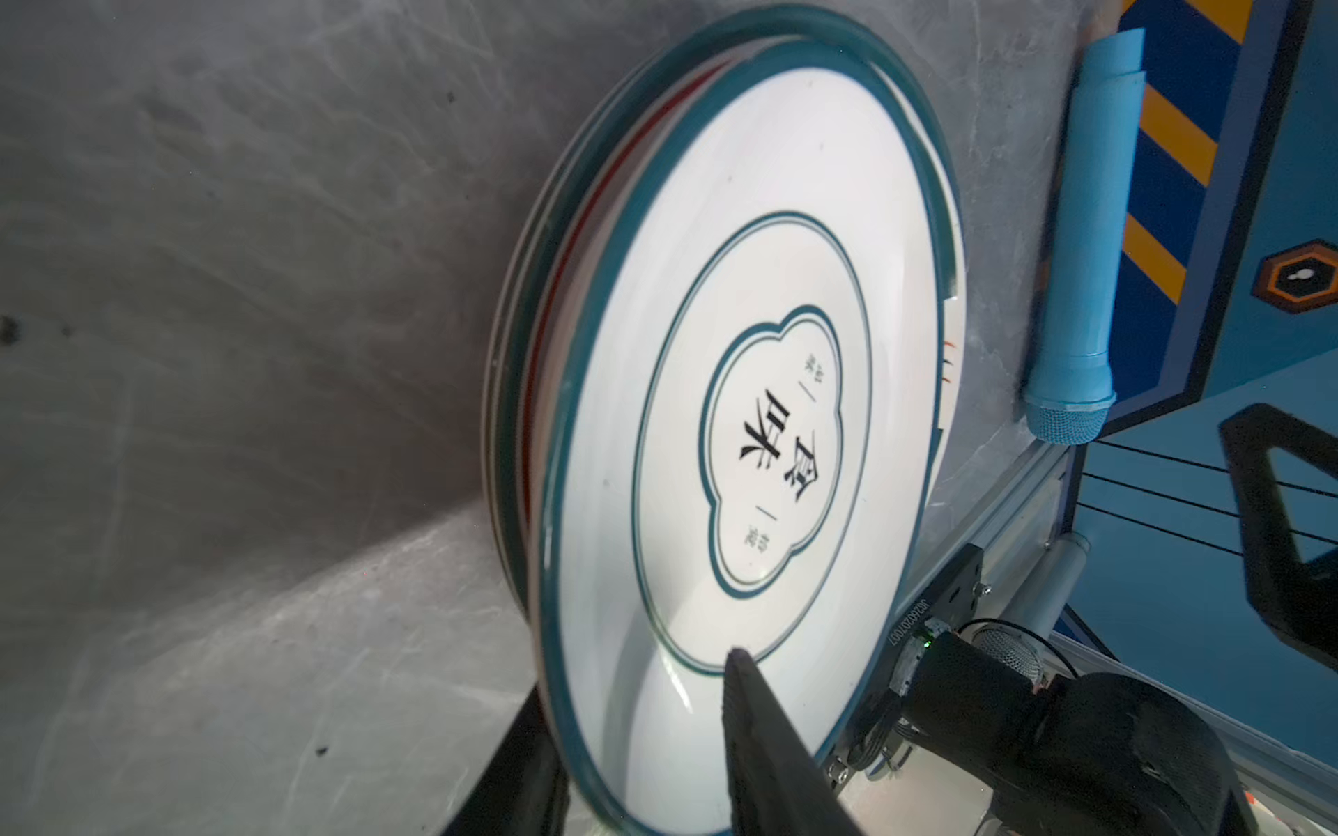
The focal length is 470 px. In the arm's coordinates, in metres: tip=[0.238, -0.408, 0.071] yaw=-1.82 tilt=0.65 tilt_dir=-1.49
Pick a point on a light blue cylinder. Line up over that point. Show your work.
Light blue cylinder: at (1070, 390)
Where the gripper would land: (640, 672)
Gap right in the image ≈ 0.366 m
Gap up in the image ≈ 0.001 m
Image right, in the arm's axes = (cos(yaw), sin(yaw)) = (cos(-1.82), sin(-1.82)) = (-0.247, -0.969)
Image up, in the arm's axes = (-sin(yaw), cos(yaw)) = (0.969, -0.247)
Move = gap right × image right + gap up × image up = 0.366 × (-0.247, -0.969) + 0.001 × (0.969, -0.247) = (-0.089, -0.355) m
Goal = tip + move = (0.238, -0.408) + (-0.089, -0.355) = (0.149, -0.763) m
Length of the move = √((-0.089)² + (-0.355)²) = 0.366 m
Lined up already (within 0.02 m)? 0.366 ≥ 0.02, so no
